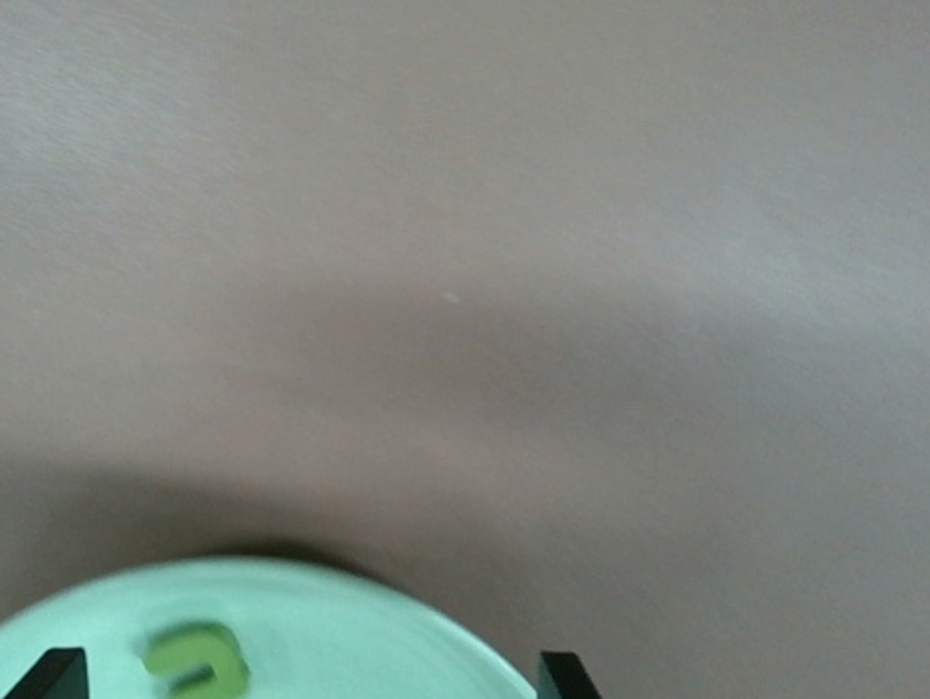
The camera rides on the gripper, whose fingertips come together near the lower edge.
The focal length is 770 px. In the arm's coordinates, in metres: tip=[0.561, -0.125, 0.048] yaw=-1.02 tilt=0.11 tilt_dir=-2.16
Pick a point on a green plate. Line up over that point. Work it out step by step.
Green plate: pixel (351, 662)
Spot straight below the gripper: (315, 600)
Gap right in the picture ≈ 0.010 m
Gap up in the picture ≈ -0.022 m
Picture right, in the arm's axes = (cos(yaw), sin(yaw)) = (cos(-1.02), sin(-1.02)) = (0.523, -0.852)
Picture up, in the arm's axes = (-sin(yaw), cos(yaw)) = (0.852, 0.523)
Move = gap right × picture right + gap up × picture up = 0.010 × (0.523, -0.852) + (-0.022) × (0.852, 0.523) = (-0.014, -0.020) m
New position = tip + move = (0.561, -0.125) + (-0.014, -0.020) = (0.547, -0.145) m
Distance to move = √((-0.014)² + (-0.020)²) = 0.024 m
Already lined up (within 0.02 m)? 0.024 ≥ 0.02, so no
